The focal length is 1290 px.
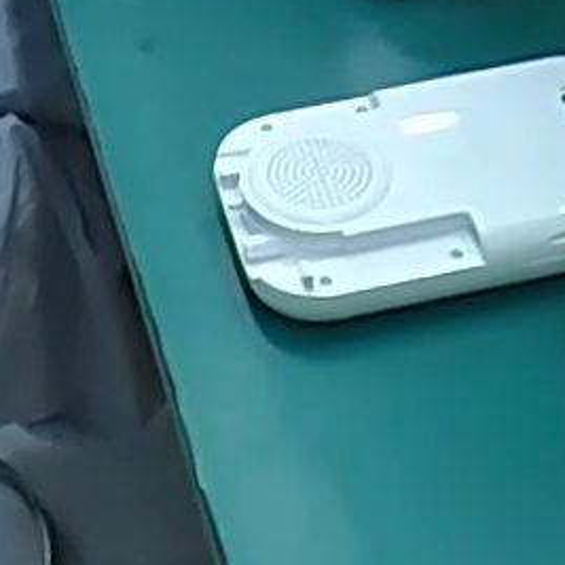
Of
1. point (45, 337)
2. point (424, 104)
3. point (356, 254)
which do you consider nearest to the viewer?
point (356, 254)

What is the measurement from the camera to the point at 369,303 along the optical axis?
0.418 metres

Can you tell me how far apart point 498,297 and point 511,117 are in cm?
6.7

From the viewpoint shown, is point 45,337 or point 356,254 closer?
point 356,254

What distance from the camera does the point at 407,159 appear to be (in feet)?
1.447

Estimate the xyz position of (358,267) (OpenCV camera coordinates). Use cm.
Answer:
(2.5, -0.5, 41.7)

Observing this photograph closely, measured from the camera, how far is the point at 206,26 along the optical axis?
1.777 ft

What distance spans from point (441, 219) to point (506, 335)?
43 mm

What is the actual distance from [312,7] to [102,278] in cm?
31.6

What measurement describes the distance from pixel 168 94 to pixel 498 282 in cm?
17.1

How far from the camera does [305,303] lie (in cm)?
41.4

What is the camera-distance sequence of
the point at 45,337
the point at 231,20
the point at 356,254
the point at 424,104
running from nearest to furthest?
the point at 356,254, the point at 424,104, the point at 231,20, the point at 45,337

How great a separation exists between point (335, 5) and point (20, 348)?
1.264 feet

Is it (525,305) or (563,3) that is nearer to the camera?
(525,305)

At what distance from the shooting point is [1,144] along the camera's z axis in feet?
2.614

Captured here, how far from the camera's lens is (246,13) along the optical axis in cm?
55.2

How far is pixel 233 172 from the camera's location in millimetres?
449

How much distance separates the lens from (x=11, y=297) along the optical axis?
0.824 meters

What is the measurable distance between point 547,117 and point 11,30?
45.2cm

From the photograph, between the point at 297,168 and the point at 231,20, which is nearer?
the point at 297,168

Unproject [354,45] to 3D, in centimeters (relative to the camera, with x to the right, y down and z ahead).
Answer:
(3.0, -9.8, 53.1)

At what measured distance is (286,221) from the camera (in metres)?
0.423

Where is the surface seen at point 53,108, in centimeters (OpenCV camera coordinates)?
(-14.3, -10.9, 80.2)
